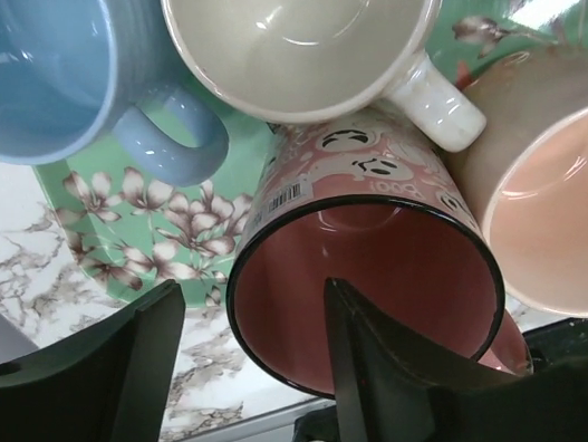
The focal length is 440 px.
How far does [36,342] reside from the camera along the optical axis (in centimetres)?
33.6

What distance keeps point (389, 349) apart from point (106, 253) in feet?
0.80

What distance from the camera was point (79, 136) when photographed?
15.2cm

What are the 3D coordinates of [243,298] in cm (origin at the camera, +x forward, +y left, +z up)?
(14.6, 1.7, -2.6)

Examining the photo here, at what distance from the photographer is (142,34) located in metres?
0.15

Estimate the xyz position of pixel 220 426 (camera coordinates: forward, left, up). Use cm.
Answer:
(37.4, 6.5, -18.0)

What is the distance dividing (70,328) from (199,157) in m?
0.23

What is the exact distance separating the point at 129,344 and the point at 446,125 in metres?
0.12

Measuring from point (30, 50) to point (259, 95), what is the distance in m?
0.14

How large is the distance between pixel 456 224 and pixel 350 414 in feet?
0.19

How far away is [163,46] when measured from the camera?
0.539ft

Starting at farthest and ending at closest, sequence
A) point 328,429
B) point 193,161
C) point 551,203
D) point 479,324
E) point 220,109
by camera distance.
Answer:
point 328,429 → point 220,109 → point 551,203 → point 193,161 → point 479,324

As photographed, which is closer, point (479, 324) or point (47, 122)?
point (479, 324)

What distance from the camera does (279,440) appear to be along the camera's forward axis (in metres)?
0.38

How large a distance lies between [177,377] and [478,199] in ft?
0.92

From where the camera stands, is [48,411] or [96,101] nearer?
[48,411]

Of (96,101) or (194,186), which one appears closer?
(96,101)

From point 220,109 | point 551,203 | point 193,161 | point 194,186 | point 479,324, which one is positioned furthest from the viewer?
point 194,186

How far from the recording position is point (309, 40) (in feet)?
0.66

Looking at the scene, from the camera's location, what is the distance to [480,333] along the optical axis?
144 millimetres

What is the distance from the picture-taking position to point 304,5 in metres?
0.20

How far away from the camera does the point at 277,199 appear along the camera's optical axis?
5.27 inches

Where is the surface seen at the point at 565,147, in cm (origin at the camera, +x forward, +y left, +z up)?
(20.4, -12.3, 3.3)
